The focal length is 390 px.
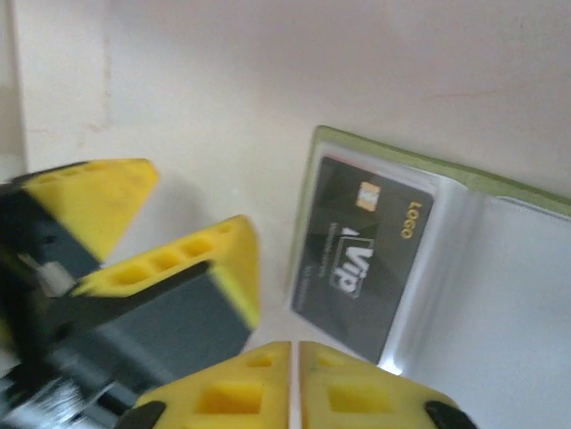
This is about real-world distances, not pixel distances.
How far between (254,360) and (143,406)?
0.95 inches

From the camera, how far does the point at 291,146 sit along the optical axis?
0.200 metres

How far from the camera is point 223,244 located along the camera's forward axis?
13.4cm

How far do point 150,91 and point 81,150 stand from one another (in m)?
0.140

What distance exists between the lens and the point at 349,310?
180 millimetres

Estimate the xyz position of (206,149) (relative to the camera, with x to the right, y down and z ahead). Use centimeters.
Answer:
(-5.0, -4.1, 24.5)

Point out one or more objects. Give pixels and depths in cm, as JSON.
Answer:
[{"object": "black credit card", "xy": [355, 252], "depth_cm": 17.2}, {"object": "card holder", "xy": [370, 148], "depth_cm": 16.4}]

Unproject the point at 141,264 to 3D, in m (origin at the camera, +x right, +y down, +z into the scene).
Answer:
(-0.047, 0.017, 0.126)

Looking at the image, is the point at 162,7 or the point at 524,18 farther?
the point at 162,7

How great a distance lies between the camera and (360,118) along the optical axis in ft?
0.561

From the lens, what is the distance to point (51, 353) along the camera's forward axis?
10.0 centimetres

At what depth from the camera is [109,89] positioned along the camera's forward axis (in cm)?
31.1

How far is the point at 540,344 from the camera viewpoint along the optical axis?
0.451 ft

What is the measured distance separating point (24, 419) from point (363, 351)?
5.20 inches

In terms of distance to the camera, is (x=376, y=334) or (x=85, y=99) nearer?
(x=376, y=334)

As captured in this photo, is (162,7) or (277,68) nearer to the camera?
(277,68)

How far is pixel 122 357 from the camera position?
0.111 metres

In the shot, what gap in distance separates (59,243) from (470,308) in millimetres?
203
